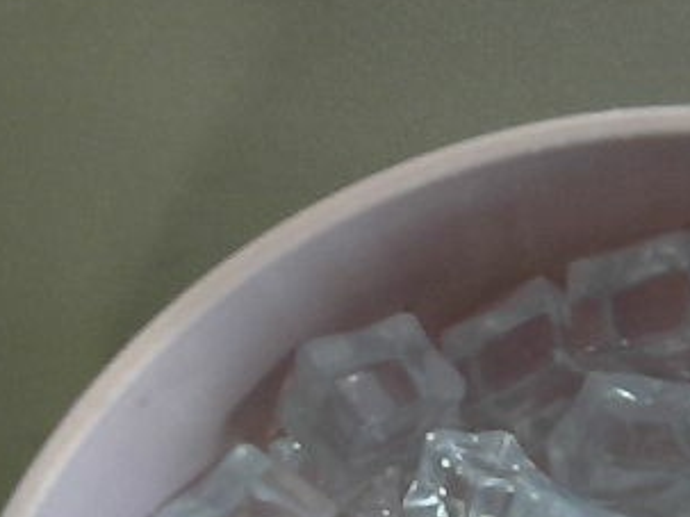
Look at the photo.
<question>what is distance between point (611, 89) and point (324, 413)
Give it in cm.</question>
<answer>Approximately 10.1 centimetres.</answer>
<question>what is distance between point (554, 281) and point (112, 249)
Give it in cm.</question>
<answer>Approximately 9.9 centimetres.</answer>
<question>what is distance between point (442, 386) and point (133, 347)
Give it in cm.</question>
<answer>Approximately 6.7 centimetres.</answer>
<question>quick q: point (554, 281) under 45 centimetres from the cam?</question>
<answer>Yes.</answer>
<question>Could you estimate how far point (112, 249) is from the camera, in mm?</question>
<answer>Approximately 233 millimetres.</answer>
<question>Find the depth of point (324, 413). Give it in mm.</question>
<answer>Approximately 180 millimetres.</answer>
